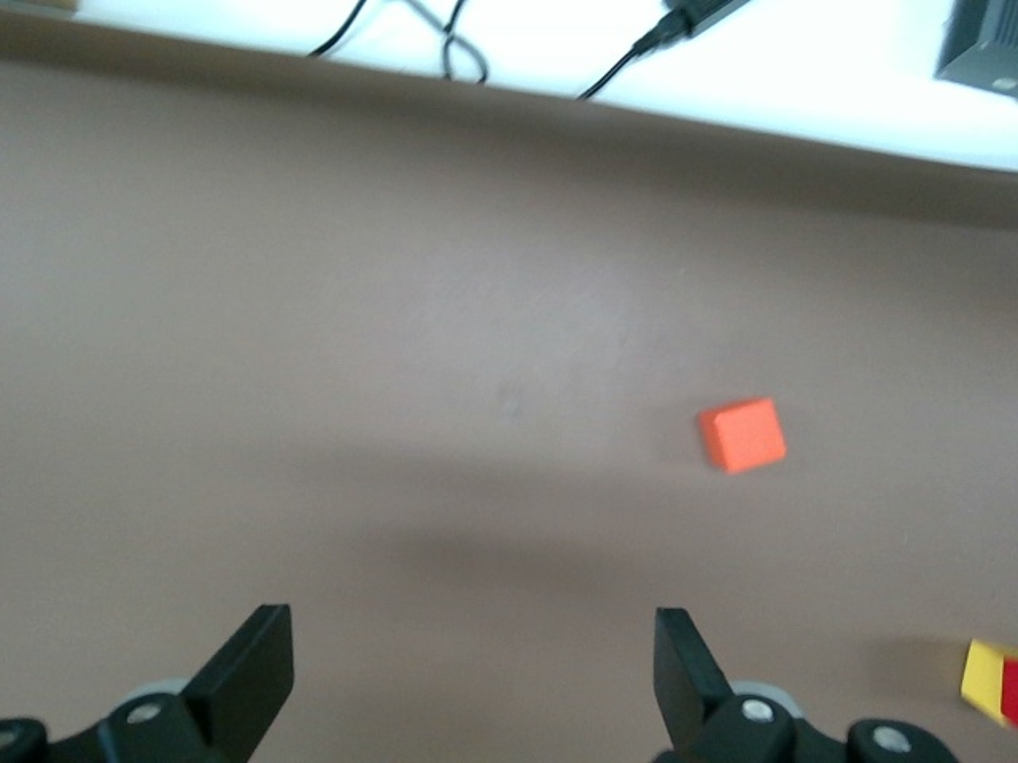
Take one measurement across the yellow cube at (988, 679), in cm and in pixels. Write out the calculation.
Real size ≈ 5.9 cm
Endpoints: (988, 644), (988, 717)
Apparent size = 717 − 644 = 73 px
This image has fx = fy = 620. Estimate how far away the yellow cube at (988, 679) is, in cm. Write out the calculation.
Distance from the camera = focal length × real size / apparent size = 620 × 5.9 / 73 = 50.1 cm
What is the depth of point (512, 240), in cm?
55.4
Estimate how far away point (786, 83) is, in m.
0.560
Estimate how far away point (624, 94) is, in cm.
56.3
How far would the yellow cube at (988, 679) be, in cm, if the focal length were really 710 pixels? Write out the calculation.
Distance from the camera = focal length × real size / apparent size = 710 × 5.9 / 73 = 57.4 cm
